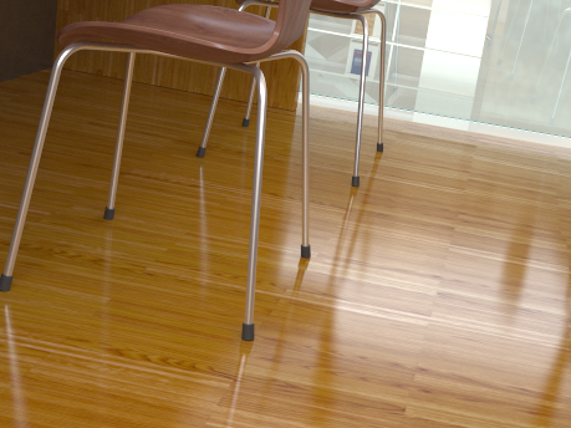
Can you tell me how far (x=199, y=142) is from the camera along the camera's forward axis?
2676mm

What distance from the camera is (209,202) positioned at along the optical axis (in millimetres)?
2198

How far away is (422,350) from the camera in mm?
1601

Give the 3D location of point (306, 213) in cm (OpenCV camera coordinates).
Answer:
(4, 0, 191)

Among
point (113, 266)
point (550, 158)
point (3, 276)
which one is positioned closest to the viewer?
point (3, 276)

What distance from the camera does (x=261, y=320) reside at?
1636 millimetres

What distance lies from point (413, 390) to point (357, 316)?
0.26 metres

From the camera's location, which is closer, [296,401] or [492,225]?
[296,401]

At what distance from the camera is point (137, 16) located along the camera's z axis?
1.82 meters

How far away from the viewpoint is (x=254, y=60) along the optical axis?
1.58 metres

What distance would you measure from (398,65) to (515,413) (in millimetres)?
1968

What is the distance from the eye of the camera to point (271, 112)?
3.15 m

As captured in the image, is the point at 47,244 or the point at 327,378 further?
the point at 47,244

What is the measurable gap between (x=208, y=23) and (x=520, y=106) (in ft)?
5.39

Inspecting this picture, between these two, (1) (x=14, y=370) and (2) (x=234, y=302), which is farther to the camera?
(2) (x=234, y=302)

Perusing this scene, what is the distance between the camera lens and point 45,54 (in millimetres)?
3269

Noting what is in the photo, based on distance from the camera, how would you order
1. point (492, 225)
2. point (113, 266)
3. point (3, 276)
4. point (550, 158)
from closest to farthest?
point (3, 276) < point (113, 266) < point (492, 225) < point (550, 158)

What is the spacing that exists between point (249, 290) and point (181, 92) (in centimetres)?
177

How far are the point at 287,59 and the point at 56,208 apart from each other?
130 centimetres

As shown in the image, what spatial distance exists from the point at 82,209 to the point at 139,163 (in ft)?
1.26

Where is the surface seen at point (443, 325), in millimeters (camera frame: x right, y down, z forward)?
(247, 174, 1710)

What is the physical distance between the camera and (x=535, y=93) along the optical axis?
10.6 ft

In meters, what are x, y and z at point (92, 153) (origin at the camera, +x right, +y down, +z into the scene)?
(-0.41, -0.13, 2.44)
